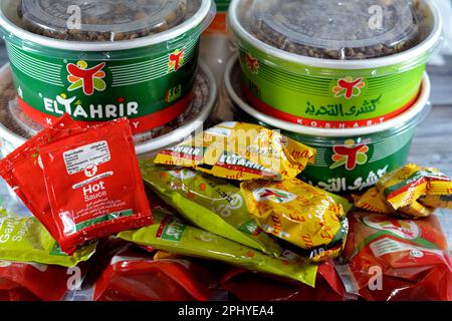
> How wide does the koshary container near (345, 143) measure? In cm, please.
Approximately 12.8 cm.
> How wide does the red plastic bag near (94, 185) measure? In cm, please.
Approximately 6.3 cm.
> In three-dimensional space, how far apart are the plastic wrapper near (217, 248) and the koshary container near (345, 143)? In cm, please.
Approximately 14.0 cm.
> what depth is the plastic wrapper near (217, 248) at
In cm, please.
Approximately 59.2 cm.
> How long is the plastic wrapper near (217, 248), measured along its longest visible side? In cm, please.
Approximately 12.7 cm.
